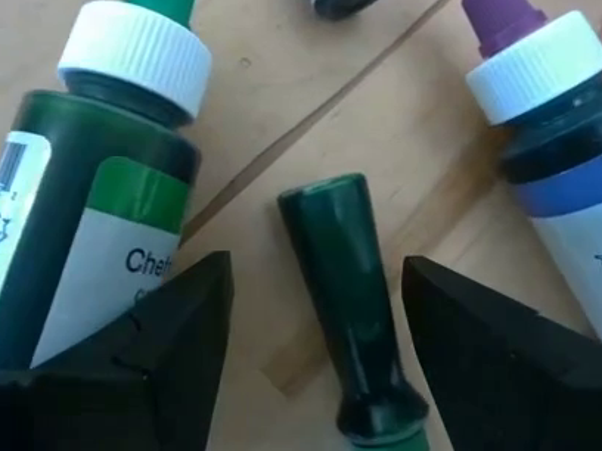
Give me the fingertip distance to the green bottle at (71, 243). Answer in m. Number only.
0.058
